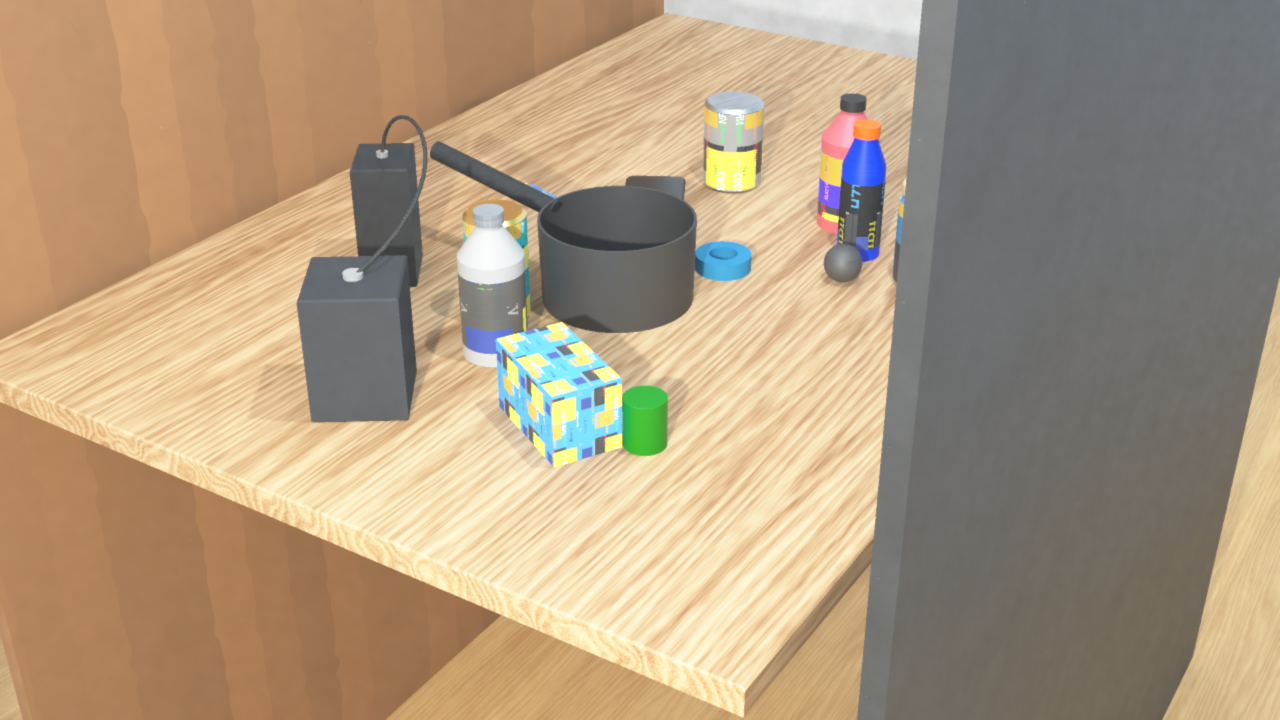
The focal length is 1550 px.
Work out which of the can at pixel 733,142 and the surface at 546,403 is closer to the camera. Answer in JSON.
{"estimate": "surface at 546,403"}
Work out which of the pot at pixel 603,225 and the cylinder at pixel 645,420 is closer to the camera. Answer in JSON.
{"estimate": "cylinder"}
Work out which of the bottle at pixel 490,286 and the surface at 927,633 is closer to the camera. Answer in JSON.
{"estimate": "surface at 927,633"}
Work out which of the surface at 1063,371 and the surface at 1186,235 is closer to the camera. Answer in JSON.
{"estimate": "surface at 1063,371"}
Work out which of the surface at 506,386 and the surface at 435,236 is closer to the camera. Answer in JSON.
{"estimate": "surface at 506,386"}
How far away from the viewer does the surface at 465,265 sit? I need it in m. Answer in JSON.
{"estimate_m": 1.5}
